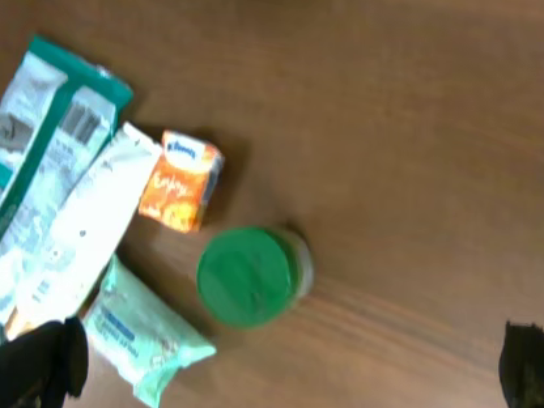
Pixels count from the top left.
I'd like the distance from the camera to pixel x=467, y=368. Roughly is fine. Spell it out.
Thirty-one centimetres
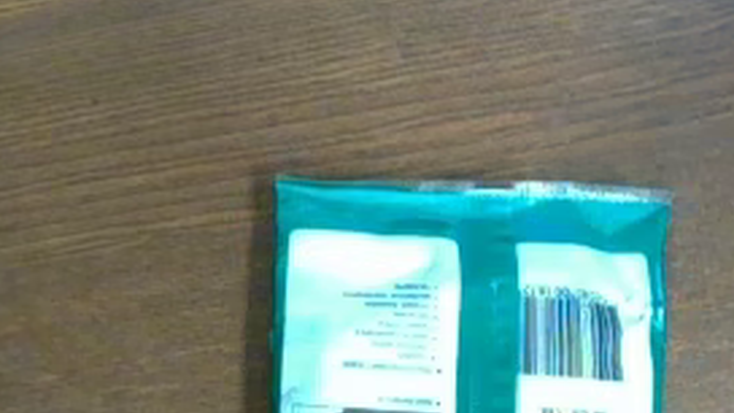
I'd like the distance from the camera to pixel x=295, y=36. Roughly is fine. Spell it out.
Thirty-five centimetres
